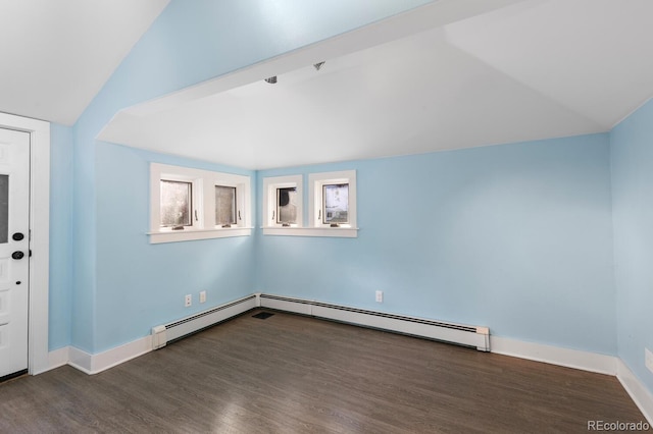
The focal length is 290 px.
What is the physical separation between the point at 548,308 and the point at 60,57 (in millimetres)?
4367

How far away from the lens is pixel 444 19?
1094 millimetres

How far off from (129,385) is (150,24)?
8.77 feet

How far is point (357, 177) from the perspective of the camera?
354cm

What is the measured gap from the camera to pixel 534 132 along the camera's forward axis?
2.54 metres

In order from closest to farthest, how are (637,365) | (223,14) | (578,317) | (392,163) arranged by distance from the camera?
(223,14), (637,365), (578,317), (392,163)

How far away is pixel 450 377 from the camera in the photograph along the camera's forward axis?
236 centimetres

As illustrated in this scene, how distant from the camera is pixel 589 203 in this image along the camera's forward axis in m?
2.47

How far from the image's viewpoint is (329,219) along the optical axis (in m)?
3.87

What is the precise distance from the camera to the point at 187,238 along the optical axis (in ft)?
10.9

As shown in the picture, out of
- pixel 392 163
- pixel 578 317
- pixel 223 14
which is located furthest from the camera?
pixel 392 163

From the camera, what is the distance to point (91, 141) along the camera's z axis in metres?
2.52

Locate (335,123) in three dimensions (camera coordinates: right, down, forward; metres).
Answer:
(0.08, -0.89, 2.78)

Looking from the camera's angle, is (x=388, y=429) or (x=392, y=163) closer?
(x=388, y=429)

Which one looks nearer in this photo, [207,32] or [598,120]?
[207,32]

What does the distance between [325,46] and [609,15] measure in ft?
4.21

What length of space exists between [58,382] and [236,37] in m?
2.94

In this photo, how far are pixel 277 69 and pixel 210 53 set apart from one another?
415mm

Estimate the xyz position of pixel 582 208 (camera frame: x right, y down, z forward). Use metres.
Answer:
(2.19, -0.07, 2.49)

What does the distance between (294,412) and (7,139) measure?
10.1 feet

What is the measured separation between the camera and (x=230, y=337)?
3182 millimetres

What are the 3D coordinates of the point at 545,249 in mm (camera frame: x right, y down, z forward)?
(1974, 290, 2619)

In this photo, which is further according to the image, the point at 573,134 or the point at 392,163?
the point at 392,163
